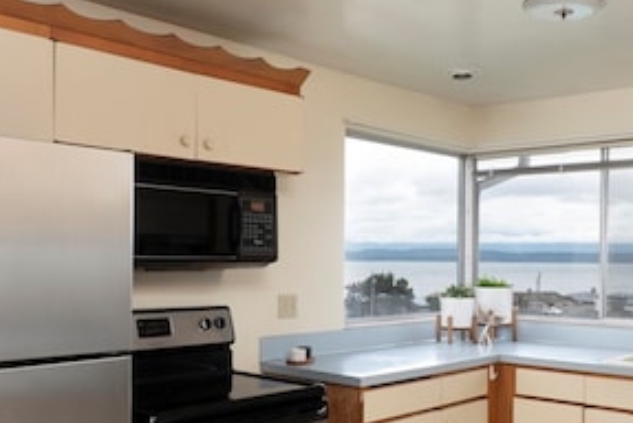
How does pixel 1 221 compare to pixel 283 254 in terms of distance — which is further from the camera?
pixel 283 254

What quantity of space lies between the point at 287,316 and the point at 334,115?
3.22 feet

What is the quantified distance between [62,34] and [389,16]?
3.72ft

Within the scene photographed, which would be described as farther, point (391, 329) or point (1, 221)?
point (391, 329)

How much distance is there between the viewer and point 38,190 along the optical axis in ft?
6.51

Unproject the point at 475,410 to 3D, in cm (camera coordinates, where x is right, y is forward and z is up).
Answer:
(74, 347, -93)

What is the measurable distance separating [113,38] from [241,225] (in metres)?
0.81

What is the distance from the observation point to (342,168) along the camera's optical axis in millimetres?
3726

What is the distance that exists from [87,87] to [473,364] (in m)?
2.00

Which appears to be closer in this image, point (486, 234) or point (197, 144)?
point (197, 144)

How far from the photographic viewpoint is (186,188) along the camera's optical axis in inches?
112

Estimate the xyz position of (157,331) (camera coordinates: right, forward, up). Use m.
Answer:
(-0.55, 2.81, -0.43)

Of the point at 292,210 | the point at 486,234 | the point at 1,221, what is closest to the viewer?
the point at 1,221

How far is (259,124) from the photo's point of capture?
3.01 meters

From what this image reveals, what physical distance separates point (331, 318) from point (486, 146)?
4.95ft

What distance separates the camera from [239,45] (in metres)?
3.35

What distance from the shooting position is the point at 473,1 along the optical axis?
106 inches

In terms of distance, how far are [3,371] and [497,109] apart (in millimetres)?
3221

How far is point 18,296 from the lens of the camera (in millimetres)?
1928

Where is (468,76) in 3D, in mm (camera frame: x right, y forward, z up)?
(748, 3737, 657)

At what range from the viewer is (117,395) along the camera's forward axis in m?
2.09

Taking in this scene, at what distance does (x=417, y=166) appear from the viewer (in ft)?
14.2

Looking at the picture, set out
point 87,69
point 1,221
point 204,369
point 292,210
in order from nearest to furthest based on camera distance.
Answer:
1. point 1,221
2. point 87,69
3. point 204,369
4. point 292,210
